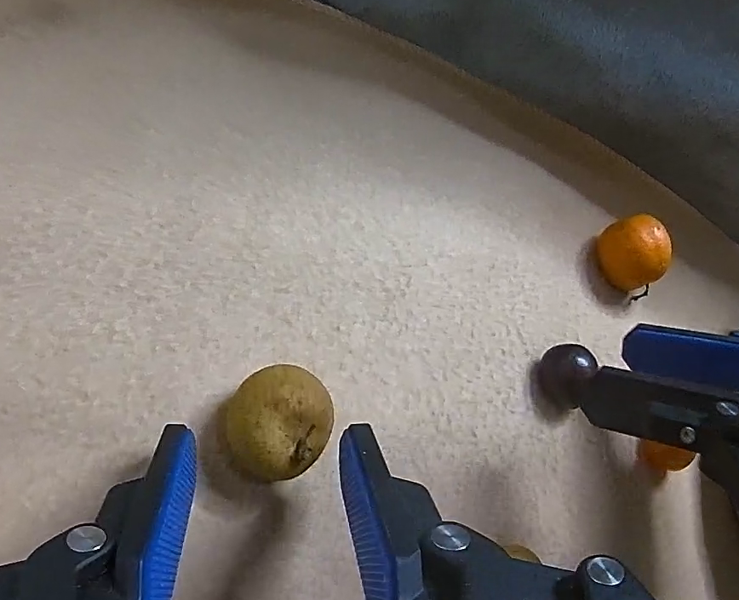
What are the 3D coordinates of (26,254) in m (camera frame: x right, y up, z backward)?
(-0.092, 0.013, -0.120)

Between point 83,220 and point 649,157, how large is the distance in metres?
0.254

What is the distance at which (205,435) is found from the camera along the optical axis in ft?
0.410

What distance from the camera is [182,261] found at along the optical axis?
140mm

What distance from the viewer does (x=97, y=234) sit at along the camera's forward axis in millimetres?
131

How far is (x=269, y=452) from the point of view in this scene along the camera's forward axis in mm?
115

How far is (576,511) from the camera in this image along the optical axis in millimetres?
168

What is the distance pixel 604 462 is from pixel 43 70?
0.251 m

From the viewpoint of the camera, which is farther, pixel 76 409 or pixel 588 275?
pixel 588 275

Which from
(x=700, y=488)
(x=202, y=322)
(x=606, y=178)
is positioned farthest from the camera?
(x=606, y=178)

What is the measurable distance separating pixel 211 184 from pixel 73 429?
0.085 meters

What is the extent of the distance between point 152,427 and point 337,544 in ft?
0.189

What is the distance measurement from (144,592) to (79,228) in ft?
0.346

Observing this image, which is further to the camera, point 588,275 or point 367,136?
point 588,275

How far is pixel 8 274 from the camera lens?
11.5 cm

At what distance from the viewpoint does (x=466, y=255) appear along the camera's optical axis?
0.189m

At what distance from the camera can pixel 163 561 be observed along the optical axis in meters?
0.072

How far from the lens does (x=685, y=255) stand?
27.0cm

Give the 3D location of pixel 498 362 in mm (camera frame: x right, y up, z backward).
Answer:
(45, -21, -176)

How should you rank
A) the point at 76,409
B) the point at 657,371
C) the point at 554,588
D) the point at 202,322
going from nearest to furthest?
the point at 554,588
the point at 76,409
the point at 202,322
the point at 657,371

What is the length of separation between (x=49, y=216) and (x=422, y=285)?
4.68 inches

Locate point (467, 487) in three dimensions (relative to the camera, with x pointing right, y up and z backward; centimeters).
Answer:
(3.2, -5.7, -15.3)

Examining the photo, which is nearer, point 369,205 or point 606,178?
point 369,205
